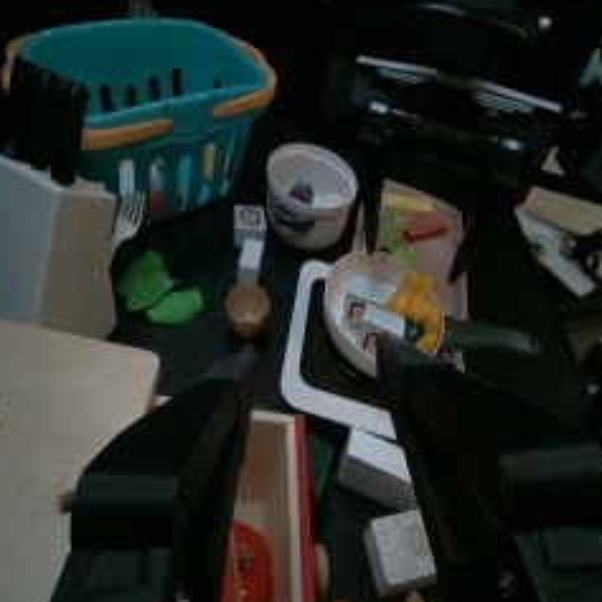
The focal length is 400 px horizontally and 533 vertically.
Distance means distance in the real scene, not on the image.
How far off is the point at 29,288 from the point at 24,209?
4.2 centimetres

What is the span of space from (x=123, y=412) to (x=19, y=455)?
0.05 metres

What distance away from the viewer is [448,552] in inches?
3.96

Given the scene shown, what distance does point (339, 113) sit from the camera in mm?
620

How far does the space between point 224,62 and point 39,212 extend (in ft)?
0.98

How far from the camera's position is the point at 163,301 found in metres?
0.38

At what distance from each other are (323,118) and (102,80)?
0.31 meters

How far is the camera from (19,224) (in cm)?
27.6

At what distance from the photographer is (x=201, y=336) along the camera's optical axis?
36.7 centimetres

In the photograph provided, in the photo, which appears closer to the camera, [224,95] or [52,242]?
[52,242]

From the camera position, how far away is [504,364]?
0.42 meters

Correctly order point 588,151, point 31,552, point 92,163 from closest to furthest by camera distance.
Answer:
point 31,552 → point 92,163 → point 588,151

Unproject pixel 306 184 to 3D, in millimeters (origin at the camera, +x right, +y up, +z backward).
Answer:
(6, 109, -495)

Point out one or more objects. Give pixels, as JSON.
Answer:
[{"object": "squash", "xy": [412, 301]}, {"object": "teal basket", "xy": [123, 95]}]

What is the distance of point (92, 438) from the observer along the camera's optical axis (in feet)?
0.66

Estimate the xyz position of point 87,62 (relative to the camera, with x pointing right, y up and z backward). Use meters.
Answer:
(-0.242, 0.204, -0.443)

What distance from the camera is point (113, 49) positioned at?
45.7cm

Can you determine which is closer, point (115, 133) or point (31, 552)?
point (31, 552)
